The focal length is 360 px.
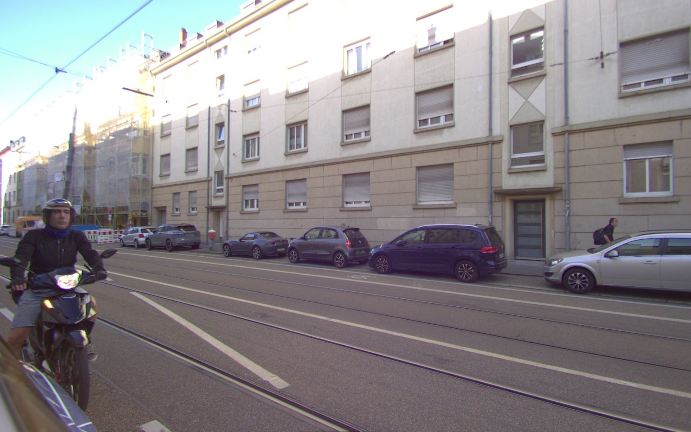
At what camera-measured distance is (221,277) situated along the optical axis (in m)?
10.5

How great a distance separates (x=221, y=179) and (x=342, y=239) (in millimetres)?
16301

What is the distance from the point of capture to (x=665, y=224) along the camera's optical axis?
34.8 ft

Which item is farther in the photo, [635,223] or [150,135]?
[150,135]

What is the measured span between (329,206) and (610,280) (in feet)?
41.1

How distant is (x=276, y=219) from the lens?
21105 mm

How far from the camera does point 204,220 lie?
2597cm

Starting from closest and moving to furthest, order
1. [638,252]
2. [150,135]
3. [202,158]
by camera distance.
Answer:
1. [638,252]
2. [202,158]
3. [150,135]

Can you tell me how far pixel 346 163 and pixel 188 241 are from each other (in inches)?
425

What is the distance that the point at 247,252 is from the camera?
1677 centimetres

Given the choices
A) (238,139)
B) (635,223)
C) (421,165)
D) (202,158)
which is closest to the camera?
(635,223)

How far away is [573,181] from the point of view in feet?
39.7

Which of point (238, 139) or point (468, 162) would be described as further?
point (238, 139)

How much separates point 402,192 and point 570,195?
6384 mm

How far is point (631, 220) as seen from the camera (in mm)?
11111

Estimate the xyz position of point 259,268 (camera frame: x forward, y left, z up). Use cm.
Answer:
(1314, 295, -189)

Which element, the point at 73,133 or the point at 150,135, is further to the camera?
the point at 73,133

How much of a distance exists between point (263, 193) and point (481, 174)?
12954 millimetres

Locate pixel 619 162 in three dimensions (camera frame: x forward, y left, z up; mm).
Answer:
(11308, -8814, 1608)

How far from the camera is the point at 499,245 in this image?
1000 cm

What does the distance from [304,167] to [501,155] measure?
33.4ft

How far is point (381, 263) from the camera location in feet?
39.3

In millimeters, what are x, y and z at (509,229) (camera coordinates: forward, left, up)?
(13283, -6277, -534)
